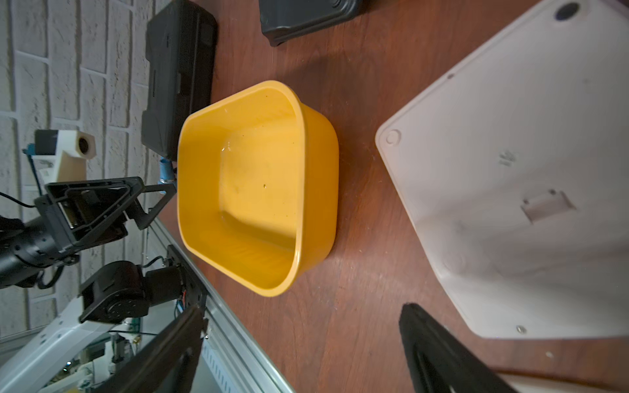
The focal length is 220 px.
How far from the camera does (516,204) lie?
103mm

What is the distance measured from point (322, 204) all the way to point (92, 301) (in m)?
0.449

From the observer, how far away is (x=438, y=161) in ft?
0.438

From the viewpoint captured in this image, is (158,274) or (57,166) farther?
(158,274)

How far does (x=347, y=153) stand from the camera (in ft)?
0.652

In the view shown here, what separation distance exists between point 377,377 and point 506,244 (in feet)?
0.490

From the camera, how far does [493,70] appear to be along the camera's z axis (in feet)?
0.392

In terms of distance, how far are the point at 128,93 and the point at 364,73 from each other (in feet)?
2.120

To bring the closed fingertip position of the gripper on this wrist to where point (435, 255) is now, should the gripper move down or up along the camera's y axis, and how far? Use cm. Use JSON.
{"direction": "up", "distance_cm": 1.8}

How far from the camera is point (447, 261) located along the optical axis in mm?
118

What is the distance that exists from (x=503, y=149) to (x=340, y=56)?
0.150 m

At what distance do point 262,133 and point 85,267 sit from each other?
66.7 centimetres

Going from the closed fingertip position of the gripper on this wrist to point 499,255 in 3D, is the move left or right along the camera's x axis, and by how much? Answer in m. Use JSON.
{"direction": "right", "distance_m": 0.093}

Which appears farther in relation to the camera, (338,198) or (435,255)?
(338,198)

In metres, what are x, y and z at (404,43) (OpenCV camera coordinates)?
(0.076, -0.105, 0.166)

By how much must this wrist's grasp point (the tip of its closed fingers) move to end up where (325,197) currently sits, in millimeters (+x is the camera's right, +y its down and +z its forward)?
(17, -47, 84)

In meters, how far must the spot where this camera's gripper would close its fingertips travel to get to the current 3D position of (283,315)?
0.190

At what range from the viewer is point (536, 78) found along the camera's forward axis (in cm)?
10.7

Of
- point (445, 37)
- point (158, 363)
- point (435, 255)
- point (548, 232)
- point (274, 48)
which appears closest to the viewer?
point (158, 363)

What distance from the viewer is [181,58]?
1.109ft

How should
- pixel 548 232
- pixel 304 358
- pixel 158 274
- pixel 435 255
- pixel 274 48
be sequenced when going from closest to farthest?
pixel 548 232
pixel 435 255
pixel 304 358
pixel 274 48
pixel 158 274

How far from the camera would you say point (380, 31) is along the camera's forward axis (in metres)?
0.178

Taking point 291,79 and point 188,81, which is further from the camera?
point 188,81

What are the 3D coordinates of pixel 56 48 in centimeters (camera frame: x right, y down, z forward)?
(-52.6, -28.7, 46.7)

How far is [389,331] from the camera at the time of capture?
0.574 ft

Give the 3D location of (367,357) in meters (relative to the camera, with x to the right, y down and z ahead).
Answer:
(0.055, 0.133, 0.190)

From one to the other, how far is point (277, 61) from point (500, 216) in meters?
0.256
